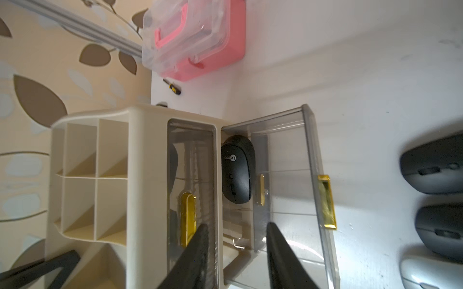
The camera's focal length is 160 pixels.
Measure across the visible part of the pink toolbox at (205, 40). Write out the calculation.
Physical size ≈ 25.8 cm
Endpoints: (143, 40), (245, 40)
Size in pixels = 245 − 143 = 102 px
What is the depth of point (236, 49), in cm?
35.8
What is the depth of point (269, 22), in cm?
34.0
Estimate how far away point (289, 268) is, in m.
0.066
